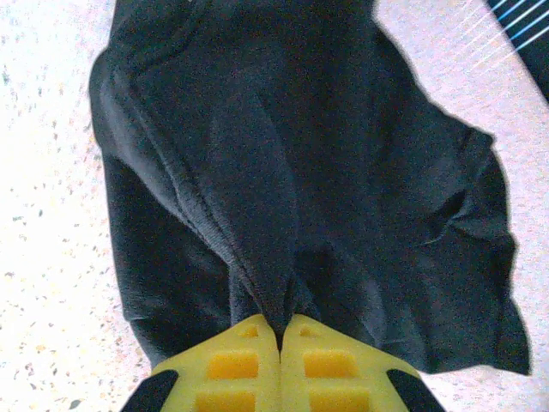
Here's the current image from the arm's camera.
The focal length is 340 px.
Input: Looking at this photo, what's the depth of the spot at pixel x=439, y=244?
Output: 28.5 cm
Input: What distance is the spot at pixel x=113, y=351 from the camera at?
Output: 17.7 cm
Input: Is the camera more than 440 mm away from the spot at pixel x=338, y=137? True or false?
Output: false
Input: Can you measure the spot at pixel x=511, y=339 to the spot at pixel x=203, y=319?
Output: 25.5 cm
